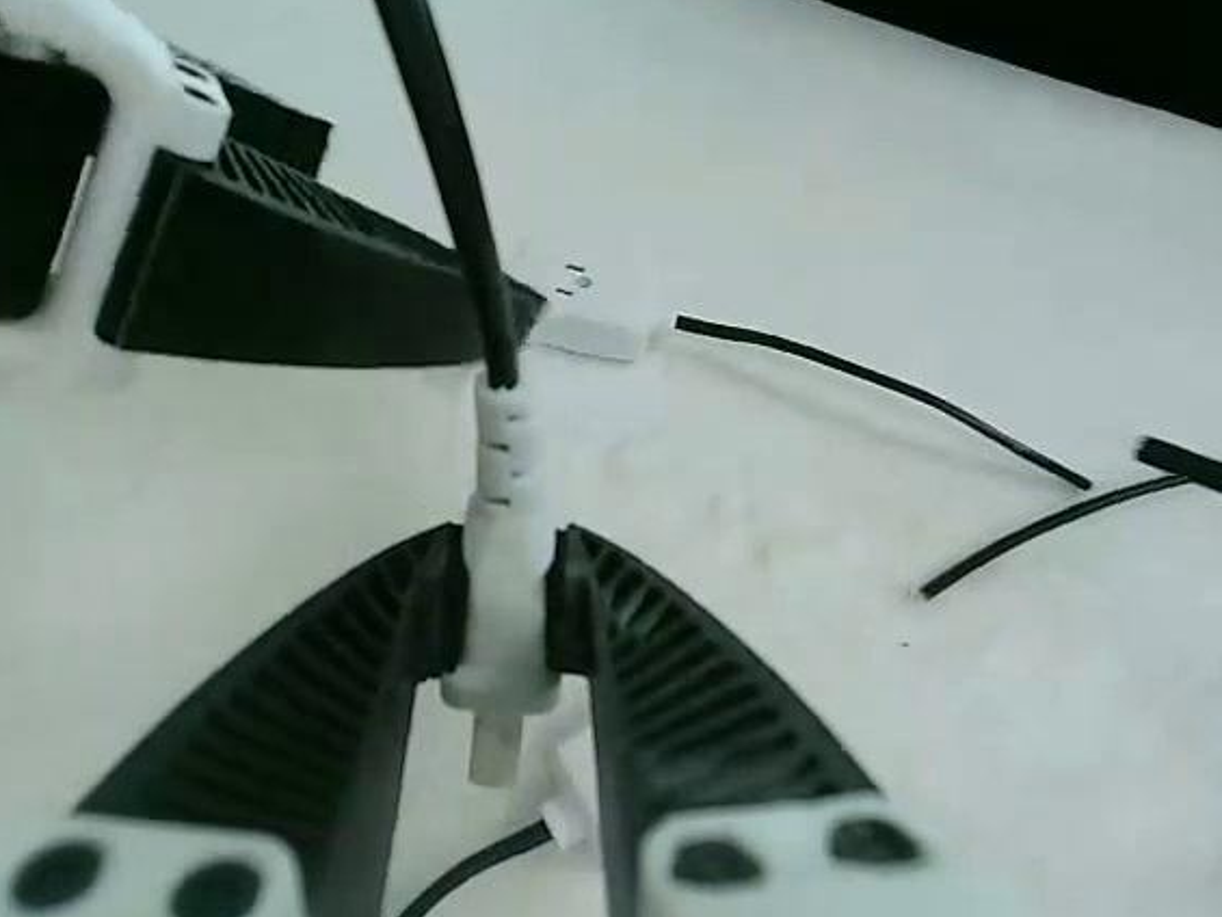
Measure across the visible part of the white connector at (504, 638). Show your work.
Real size ≈ 5.6 cm
Edge pixels: (488, 782), (531, 406)
Apparent size = √((531 - 488)² + (782 - 406)²) = 378 px
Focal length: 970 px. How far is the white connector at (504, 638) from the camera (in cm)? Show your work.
Depth = focal length × real size / apparent size = 970 × 5.6 / 378 = 14.4 cm
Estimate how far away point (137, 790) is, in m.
0.08
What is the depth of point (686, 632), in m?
0.11
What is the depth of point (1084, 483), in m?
0.28
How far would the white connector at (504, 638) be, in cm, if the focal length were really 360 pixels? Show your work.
Depth = focal length × real size / apparent size = 360 × 5.6 / 378 = 5.3 cm
